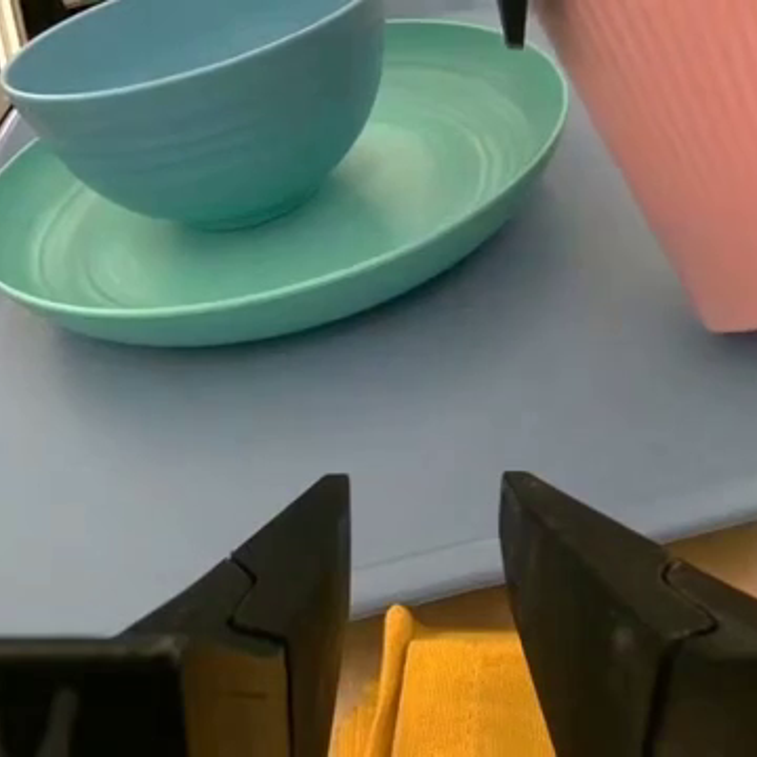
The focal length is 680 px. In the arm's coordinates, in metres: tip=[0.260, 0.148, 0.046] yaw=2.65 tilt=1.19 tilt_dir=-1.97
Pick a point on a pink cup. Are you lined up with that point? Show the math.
Pink cup: at (753, 146)
Spot straight below the gripper: (456, 630)
Gap right in the picture ≈ 0.081 m
Gap up in the picture ≈ 0.081 m
Picture right, in the arm's axes = (cos(yaw), sin(yaw)) = (cos(2.65), sin(2.65)) = (-0.882, 0.472)
Picture up, in the arm's axes = (-sin(yaw), cos(yaw)) = (-0.472, -0.882)
Move = gap right · picture right + gap up · picture up = 0.081 · (-0.882, 0.472) + 0.081 · (-0.472, -0.882) = (-0.110, -0.033) m
New position = tip + move = (0.260, 0.148) + (-0.110, -0.033) = (0.150, 0.115) m
Length of the move = √((-0.110)² + (-0.033)²) = 0.115 m
Lined up (within 0.02 m)? 0.115 ≥ 0.02, so no
